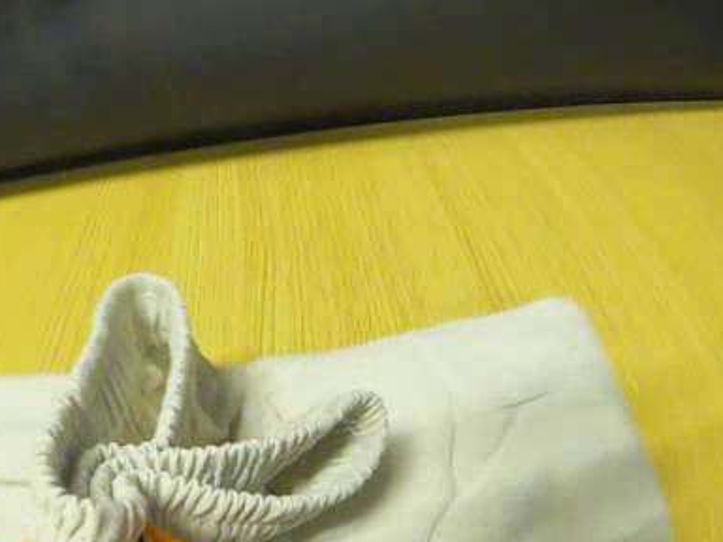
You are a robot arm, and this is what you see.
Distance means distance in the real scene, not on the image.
The distance separating the spot at 543,31 and the spot at 232,463 is roughly 50.6 centimeters.
The distance separating the spot at 21,68 and the spot at 524,89 is roughly 45.3 centimeters.
The distance separating the spot at 369,95 and the spot at 153,119 is roughly 19.4 centimeters.
Looking at the spot at 21,68 and the spot at 153,119, what sits nearer the lens is the spot at 21,68.
The spot at 524,89 has a depth from the camera of 54.7 centimeters.
